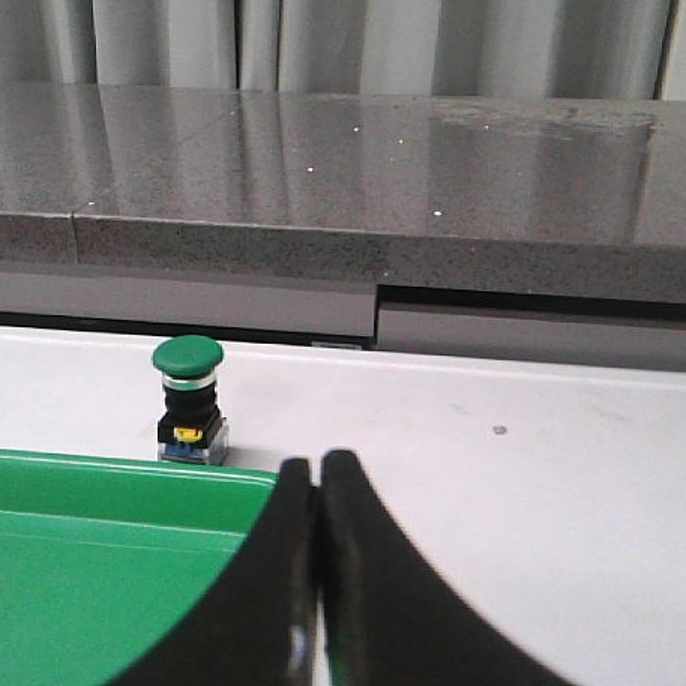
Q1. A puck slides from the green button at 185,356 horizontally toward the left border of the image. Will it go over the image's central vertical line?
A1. no

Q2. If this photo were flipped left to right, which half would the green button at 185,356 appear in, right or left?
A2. right

